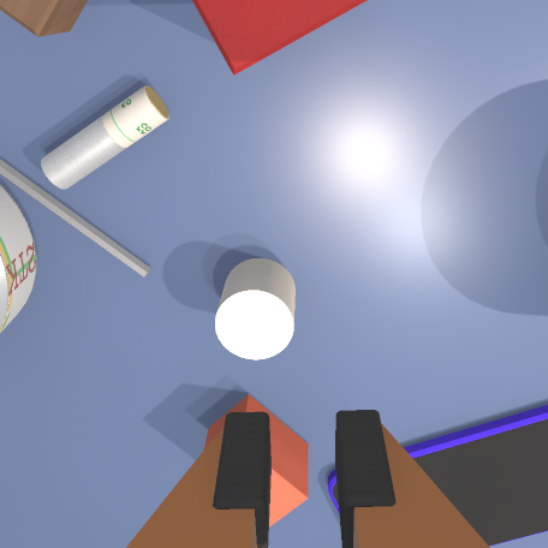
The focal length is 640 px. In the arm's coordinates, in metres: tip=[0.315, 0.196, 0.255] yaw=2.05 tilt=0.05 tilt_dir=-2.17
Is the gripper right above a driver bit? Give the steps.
Driver bit: at (71, 218)
Spot straight below the gripper: (307, 142)
Offset right in the picture ≈ -0.094 m
Offset up in the picture ≈ -0.028 m
Picture right, in the arm's axes = (cos(yaw), sin(yaw)) = (cos(2.05), sin(2.05)) = (-0.461, 0.887)
Picture up, in the arm's axes = (-sin(yaw), cos(yaw)) = (-0.887, -0.461)
Move = offset right * picture right + offset up * picture up = -0.094 * (-0.461, 0.887) + (-0.028) * (-0.887, -0.461) = (0.068, -0.070) m
New position = tip + move = (0.315, 0.196) + (0.068, -0.070) = (0.383, 0.126) m
Length of the move = sqrt(0.068^2 + (-0.070)^2) = 0.098 m
Lined up (within 0.02 m)? 0.098 >= 0.02, so no
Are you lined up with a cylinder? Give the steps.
Cylinder: at (256, 309)
Spot straight below the gripper: (307, 142)
Offset right in the picture ≈ -0.020 m
Offset up in the picture ≈ -0.056 m
Picture right, in the arm's axes = (cos(yaw), sin(yaw)) = (cos(2.05), sin(2.05)) = (-0.461, 0.887)
Picture up, in the arm's axes = (-sin(yaw), cos(yaw)) = (-0.887, -0.461)
Move = offset right * picture right + offset up * picture up = -0.020 * (-0.461, 0.887) + (-0.056) * (-0.887, -0.461) = (0.059, 0.008) m
New position = tip + move = (0.315, 0.196) + (0.059, 0.008) = (0.374, 0.204) m
Length of the move = sqrt(0.059^2 + 0.008^2) = 0.060 m
Lined up (within 0.02 m)? 0.060 >= 0.02, so no
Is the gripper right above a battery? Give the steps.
Battery: at (105, 138)
Spot straight below the gripper: (307, 142)
Offset right in the picture ≈ -0.074 m
Offset up in the picture ≈ 0.006 m
Picture right, in the arm's axes = (cos(yaw), sin(yaw)) = (cos(2.05), sin(2.05)) = (-0.461, 0.887)
Picture up, in the arm's axes = (-sin(yaw), cos(yaw)) = (-0.887, -0.461)
Move = offset right * picture right + offset up * picture up = -0.074 * (-0.461, 0.887) + 0.006 * (-0.887, -0.461) = (0.029, -0.068) m
New position = tip + move = (0.315, 0.196) + (0.029, -0.068) = (0.344, 0.128) m
Length of the move = sqrt(0.029^2 + (-0.068)^2) = 0.074 m
Lined up (within 0.02 m)? 0.074 >= 0.02, so no
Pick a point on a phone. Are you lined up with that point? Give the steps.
Phone: at (538, 466)
Spot straight below the gripper: (307, 142)
Offset right in the picture ≈ 0.103 m
Offset up in the picture ≈ -0.151 m
Picture right, in the arm's axes = (cos(yaw), sin(yaw)) = (cos(2.05), sin(2.05)) = (-0.461, 0.887)
Picture up, in the arm's axes = (-sin(yaw), cos(yaw)) = (-0.887, -0.461)
Move = offset right * picture right + offset up * picture up = 0.103 * (-0.461, 0.887) + (-0.151) * (-0.887, -0.461) = (0.086, 0.161) m
New position = tip + move = (0.315, 0.196) + (0.086, 0.161) = (0.401, 0.357) m
Length of the move = sqrt(0.086^2 + 0.161^2) = 0.183 m
Lined up (within 0.02 m)? 0.183 >= 0.02, so no
